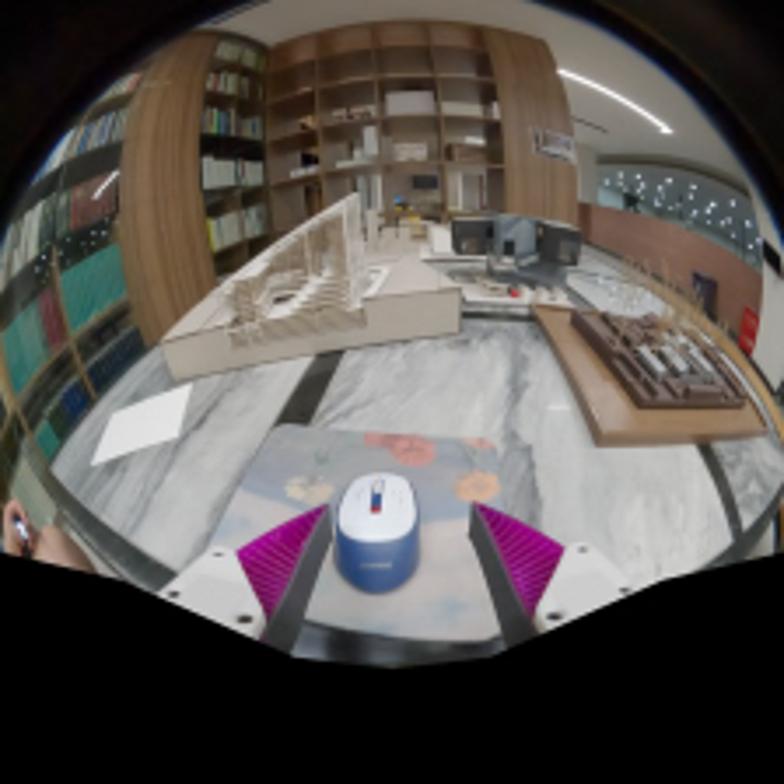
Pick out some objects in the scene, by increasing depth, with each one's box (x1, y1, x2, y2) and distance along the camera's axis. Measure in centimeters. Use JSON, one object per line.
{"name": "blue and white computer mouse", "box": [336, 472, 420, 592], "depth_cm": 20.6}
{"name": "floral mouse pad", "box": [210, 427, 504, 640], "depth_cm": 29.9}
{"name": "beige architectural model", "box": [224, 196, 371, 346], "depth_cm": 49.3}
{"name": "black computer monitor", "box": [539, 220, 581, 266], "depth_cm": 55.8}
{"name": "black computer monitor", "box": [494, 214, 536, 262], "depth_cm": 62.6}
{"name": "black computer monitor", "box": [452, 217, 494, 256], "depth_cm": 69.8}

